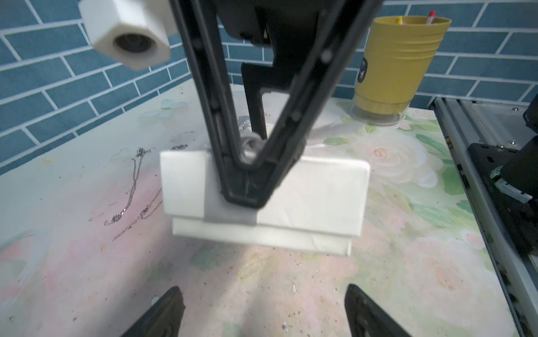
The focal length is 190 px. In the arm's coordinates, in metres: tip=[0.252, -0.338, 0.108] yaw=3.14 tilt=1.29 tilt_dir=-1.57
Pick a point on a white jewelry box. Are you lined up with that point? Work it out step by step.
White jewelry box: pixel (314, 198)
Going straight down, the gripper lands at: (266, 332)
Offset right in the picture ≈ 0.019 m
Offset up in the picture ≈ 0.009 m
Picture right, in the arm's axes = (cos(yaw), sin(yaw)) = (cos(3.14), sin(3.14)) = (-1.000, 0.002)
Picture up, in the arm's axes = (-sin(yaw), cos(yaw)) = (-0.002, -1.000)
Move = offset right × picture right + offset up × picture up = 0.019 × (-1.000, 0.002) + 0.009 × (-0.002, -1.000) = (-0.019, -0.009) m
New position = tip + move = (0.252, -0.338) + (-0.019, -0.009) = (0.233, -0.347) m
Distance to move = √((-0.019)² + (-0.009)²) = 0.021 m
Lined up (within 0.02 m)? 0.021 ≥ 0.02, so no
